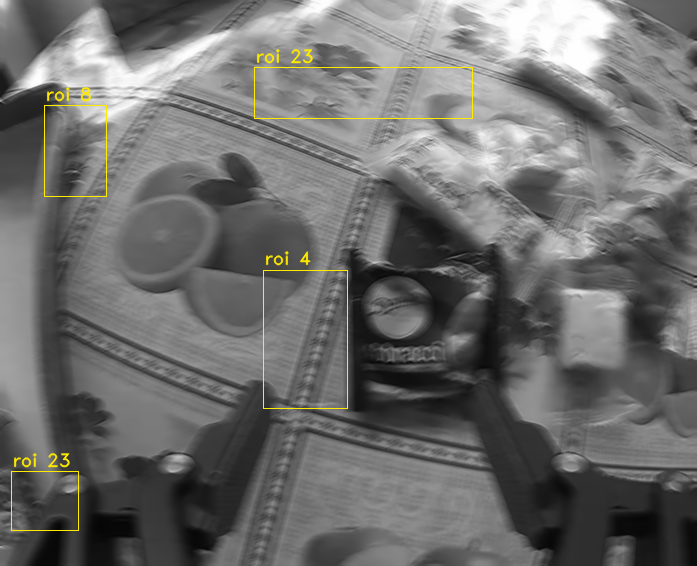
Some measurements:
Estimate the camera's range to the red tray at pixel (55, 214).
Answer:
4.7 in, roughly.
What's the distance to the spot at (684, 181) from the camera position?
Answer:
6.9 in, roughly.
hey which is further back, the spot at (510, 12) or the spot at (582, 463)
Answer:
The spot at (510, 12), by depth.
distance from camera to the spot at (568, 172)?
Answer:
7.1 in.
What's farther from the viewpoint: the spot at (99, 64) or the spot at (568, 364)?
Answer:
The spot at (99, 64), I'd say.
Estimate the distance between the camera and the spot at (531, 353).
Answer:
Close to 6.2 in.
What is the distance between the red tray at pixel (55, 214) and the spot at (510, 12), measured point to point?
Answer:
roughly 15.6 in
